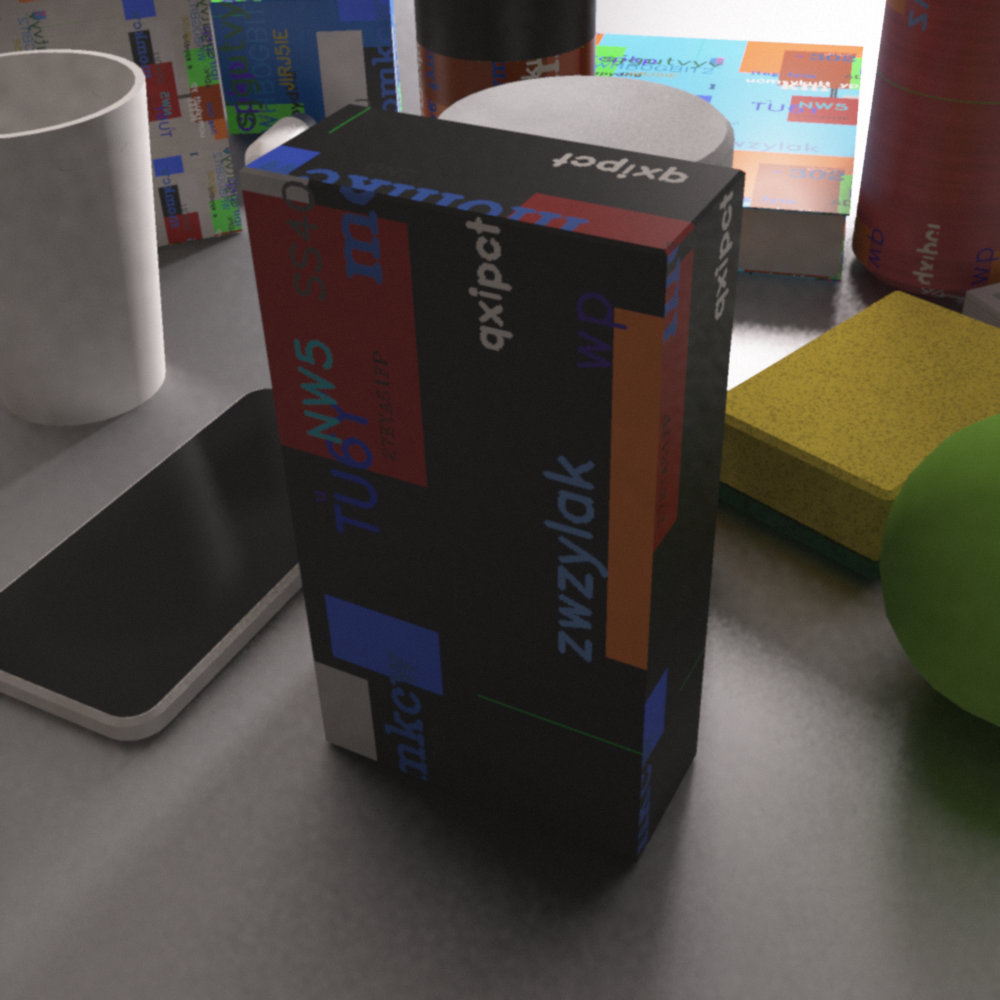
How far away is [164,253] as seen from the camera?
580 mm

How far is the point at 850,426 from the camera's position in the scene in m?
0.399

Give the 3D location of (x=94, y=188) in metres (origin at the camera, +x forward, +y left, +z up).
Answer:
(0.420, 0.128, 0.098)

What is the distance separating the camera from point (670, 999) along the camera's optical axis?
28.2 centimetres

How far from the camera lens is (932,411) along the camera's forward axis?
1.327 feet

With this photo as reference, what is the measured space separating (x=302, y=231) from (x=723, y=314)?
0.082 meters

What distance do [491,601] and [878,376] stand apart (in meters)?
0.193

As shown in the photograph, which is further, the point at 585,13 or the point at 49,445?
the point at 49,445

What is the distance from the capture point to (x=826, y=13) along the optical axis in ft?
2.712

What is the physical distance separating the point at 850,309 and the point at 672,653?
0.905 ft

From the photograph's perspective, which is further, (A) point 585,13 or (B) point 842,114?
(B) point 842,114

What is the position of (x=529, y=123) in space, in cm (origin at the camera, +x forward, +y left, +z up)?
(32.5, -0.7, 9.2)

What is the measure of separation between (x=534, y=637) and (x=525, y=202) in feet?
0.313

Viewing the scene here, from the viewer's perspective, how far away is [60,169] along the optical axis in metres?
0.409

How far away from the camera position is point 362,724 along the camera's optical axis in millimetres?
332

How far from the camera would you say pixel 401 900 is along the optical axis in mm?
305
